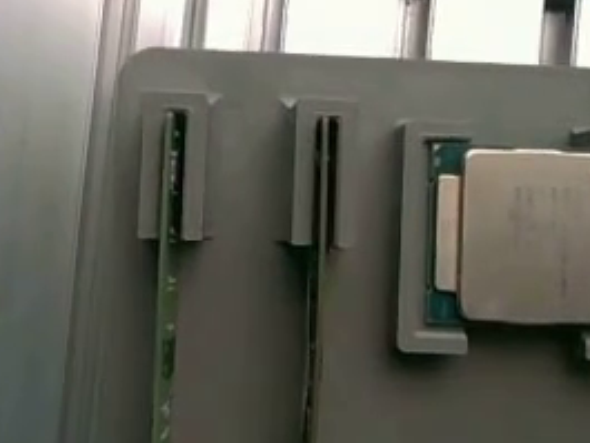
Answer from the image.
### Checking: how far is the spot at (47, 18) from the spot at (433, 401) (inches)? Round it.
6 in

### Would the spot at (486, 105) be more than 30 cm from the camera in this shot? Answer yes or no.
no

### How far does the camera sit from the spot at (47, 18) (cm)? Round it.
23 cm

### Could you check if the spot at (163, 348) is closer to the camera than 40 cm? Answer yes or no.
yes

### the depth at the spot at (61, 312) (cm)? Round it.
23 cm

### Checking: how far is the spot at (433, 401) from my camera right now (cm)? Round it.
23 cm

